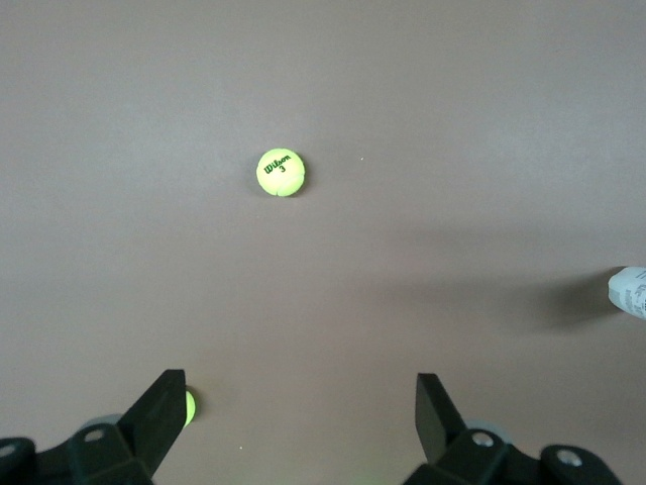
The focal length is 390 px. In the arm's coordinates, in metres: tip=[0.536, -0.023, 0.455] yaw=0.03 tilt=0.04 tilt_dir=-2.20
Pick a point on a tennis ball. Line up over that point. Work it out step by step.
Tennis ball: pixel (281, 169)
Going straight down, the gripper lands at: (326, 252)
Offset right in the image: about -0.058 m
Offset up in the image: about 0.125 m
Image right, in the arm's axes = (cos(yaw), sin(yaw)) = (cos(0.03), sin(0.03)) = (1.000, 0.030)
Image up, in the arm's axes = (-sin(yaw), cos(yaw)) = (-0.030, 1.000)
Move = offset right * image right + offset up * image up = -0.058 * (1.000, 0.030) + 0.125 * (-0.030, 1.000) = (-0.062, 0.123) m
Goal = tip + move = (0.536, -0.023) + (-0.062, 0.123) = (0.474, 0.100) m
Distance to move = sqrt((-0.062)^2 + 0.123^2) = 0.138 m
Lined up to begin with (within 0.02 m)? 0.138 >= 0.02, so no
